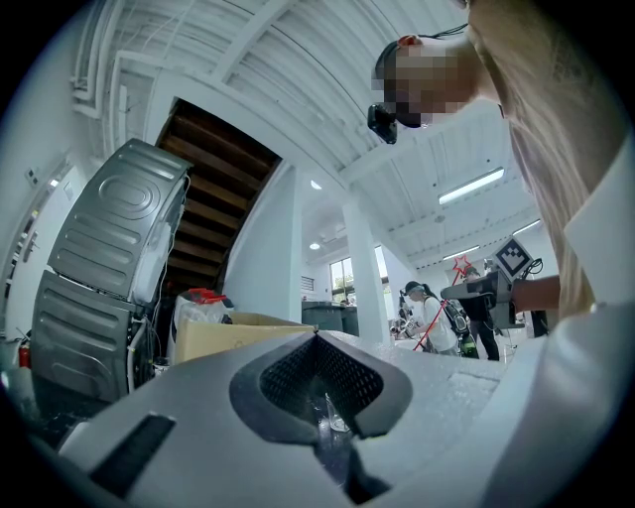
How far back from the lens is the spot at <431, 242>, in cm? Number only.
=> 358.9
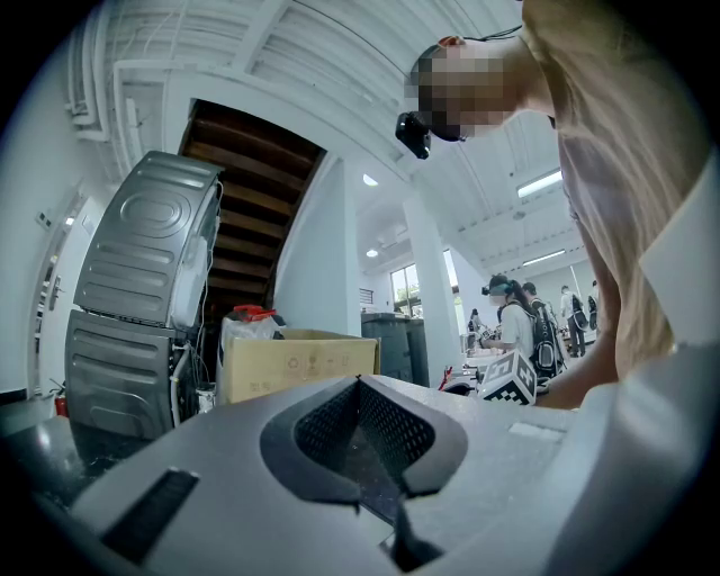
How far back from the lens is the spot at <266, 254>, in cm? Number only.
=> 182.9
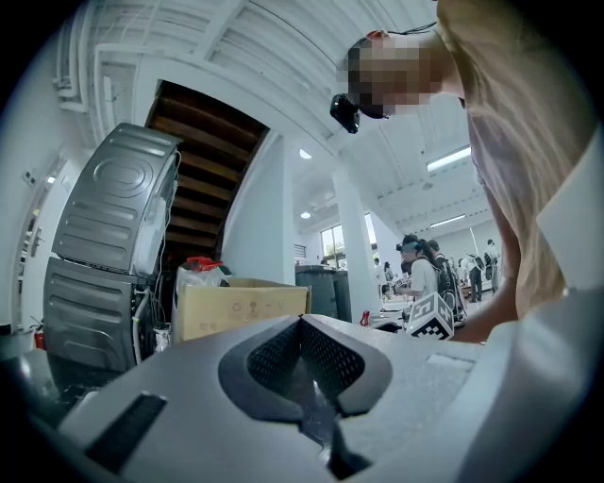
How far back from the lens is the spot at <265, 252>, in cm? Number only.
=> 112.0
